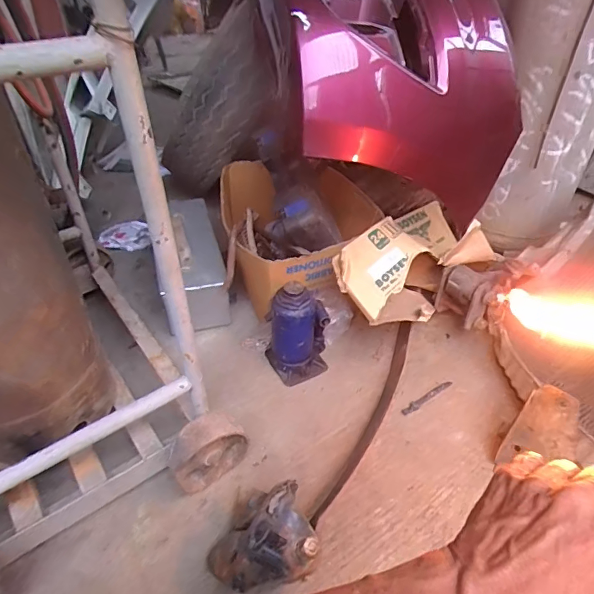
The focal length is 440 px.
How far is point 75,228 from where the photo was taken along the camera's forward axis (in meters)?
1.092

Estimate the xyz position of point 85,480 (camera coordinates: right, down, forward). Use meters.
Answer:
(-0.359, 0.311, 0.743)

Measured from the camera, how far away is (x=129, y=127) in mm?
448

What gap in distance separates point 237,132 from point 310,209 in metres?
0.455

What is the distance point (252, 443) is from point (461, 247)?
64.8 cm

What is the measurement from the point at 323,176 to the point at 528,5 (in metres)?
0.612

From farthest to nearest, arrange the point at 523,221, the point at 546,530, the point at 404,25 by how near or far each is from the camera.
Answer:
the point at 523,221 → the point at 404,25 → the point at 546,530

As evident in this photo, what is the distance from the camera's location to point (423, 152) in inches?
40.33

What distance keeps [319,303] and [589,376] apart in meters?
0.547

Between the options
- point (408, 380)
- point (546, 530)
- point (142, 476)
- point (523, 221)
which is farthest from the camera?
point (523, 221)

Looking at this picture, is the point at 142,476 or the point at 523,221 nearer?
the point at 142,476

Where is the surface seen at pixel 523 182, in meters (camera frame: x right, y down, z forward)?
(0.596, -0.301, 1.149)

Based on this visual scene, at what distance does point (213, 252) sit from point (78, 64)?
3.180 feet

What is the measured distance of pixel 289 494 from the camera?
0.656 metres

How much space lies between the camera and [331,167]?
1327 mm

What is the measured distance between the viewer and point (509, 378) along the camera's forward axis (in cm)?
96.4

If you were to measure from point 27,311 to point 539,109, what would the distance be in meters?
1.146

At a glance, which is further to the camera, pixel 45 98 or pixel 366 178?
pixel 366 178

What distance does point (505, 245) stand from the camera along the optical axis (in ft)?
4.189

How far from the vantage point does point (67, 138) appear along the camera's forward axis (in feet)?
3.123

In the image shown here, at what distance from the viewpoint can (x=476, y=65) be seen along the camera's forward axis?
33.33 inches

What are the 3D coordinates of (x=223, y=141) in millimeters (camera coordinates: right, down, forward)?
(-221, -469, 1320)

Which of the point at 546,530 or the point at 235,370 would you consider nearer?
the point at 546,530
